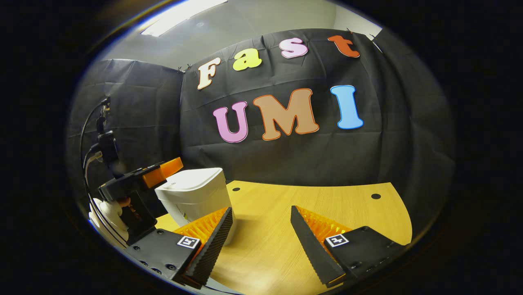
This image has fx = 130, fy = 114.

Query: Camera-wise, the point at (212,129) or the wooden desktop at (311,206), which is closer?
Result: the wooden desktop at (311,206)
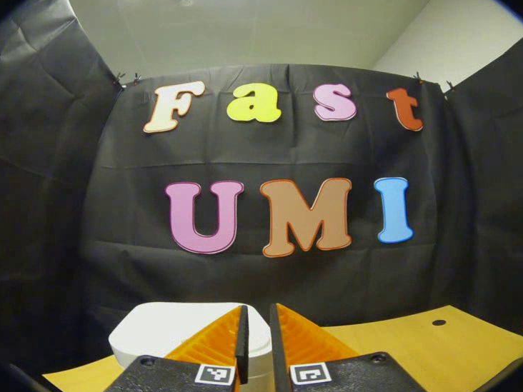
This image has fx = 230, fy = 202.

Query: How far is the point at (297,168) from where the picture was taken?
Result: I'd estimate 0.804 meters.
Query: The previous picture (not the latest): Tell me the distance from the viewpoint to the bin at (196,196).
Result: 0.270 meters.
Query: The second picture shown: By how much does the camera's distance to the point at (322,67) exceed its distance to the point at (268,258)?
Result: Looks like 0.117 meters.
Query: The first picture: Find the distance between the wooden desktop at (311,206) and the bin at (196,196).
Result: My estimate is 0.485 meters.
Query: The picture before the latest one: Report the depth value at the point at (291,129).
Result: The camera is 0.749 meters from the point at (291,129).
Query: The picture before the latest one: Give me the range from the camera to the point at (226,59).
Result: Estimated at 0.810 meters.
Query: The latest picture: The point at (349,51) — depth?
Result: The point at (349,51) sits about 1.558 meters away.
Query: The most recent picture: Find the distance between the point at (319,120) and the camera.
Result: It's roughly 0.848 meters from the lens.
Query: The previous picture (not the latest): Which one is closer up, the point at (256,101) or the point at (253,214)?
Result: The nearer one is the point at (253,214).
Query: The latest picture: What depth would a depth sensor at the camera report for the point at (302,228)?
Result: It's 0.776 meters away.
